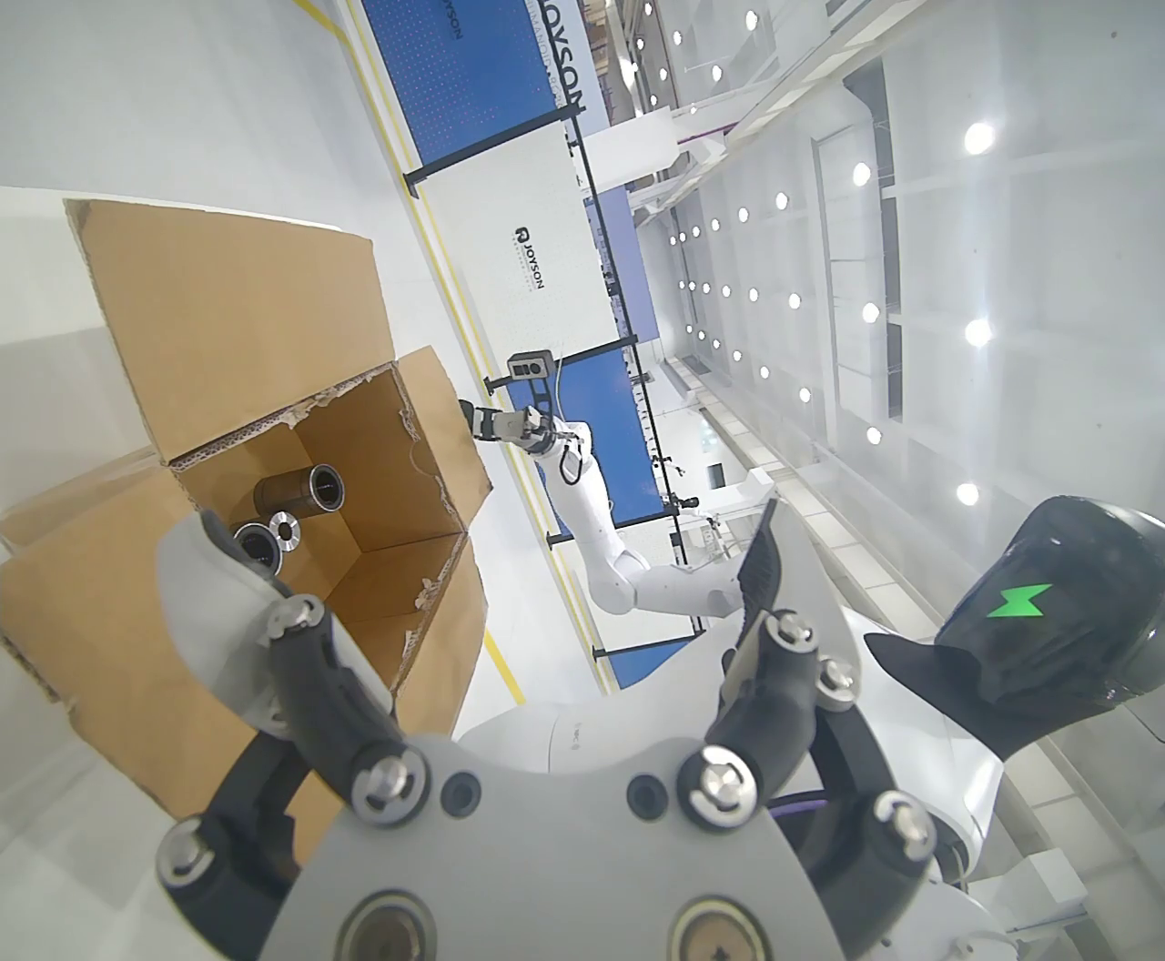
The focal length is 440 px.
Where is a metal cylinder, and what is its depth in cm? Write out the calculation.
Pixel: (309, 491)
Endpoints: (293, 471), (303, 516)
Size in pixels = sqrt((303 - 293)^2 + (516 - 471)^2) = 46 px
Real size: about 4.6 cm
Depth = focal length * real size / size in pixels = 440 * 4.6 / 46 = 44.0 cm
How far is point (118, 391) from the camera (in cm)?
32.8
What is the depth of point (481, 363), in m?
3.153
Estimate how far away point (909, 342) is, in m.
4.877
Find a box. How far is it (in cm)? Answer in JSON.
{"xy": [252, 338], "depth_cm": 25.8}
